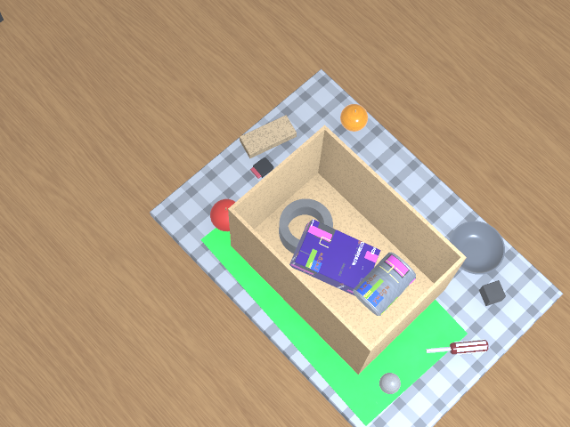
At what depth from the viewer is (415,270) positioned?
2003mm

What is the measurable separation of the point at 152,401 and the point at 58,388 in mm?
257

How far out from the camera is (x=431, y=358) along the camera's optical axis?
194.0 centimetres

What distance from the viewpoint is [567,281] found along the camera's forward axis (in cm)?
270.0

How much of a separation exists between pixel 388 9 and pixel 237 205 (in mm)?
1413

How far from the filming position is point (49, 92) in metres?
2.865

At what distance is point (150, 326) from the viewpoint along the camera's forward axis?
8.591 feet

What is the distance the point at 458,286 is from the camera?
6.561 feet

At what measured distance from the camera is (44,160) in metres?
2.786

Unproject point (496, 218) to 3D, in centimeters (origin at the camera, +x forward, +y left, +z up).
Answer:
(276.2, -61.6, -1.4)

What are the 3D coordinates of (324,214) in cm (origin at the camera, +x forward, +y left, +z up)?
(199.1, -8.3, -0.3)

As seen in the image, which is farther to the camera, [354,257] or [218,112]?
[218,112]

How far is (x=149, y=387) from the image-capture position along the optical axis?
255.9cm

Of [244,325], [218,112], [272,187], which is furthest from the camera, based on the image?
[218,112]

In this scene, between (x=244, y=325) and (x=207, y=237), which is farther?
(x=244, y=325)

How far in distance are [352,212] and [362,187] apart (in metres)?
0.125

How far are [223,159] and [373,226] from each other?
36.0 cm
